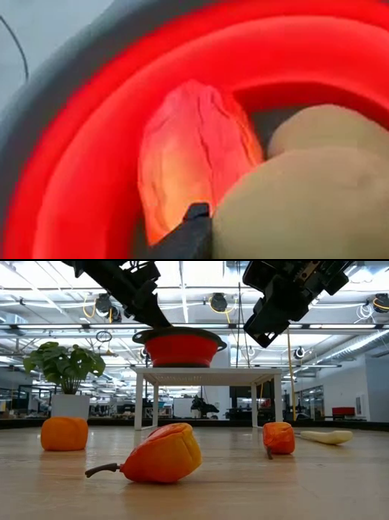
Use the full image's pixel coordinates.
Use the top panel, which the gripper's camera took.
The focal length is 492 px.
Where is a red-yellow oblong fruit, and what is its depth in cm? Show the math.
Location: (197, 152)
Edge pixels: (143, 200), (238, 105)
Span in pixels = √((238 − 143)² + (200 − 105)²) = 134 px
Physical span ≈ 5.4 cm
Distance from the camera = focal length × physical span / span in pixels = 492 × 5.4 / 134 = 19.8 cm
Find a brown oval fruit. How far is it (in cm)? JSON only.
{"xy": [309, 252], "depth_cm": 9.2}
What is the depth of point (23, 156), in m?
0.20
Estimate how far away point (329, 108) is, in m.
0.20
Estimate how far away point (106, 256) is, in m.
0.20
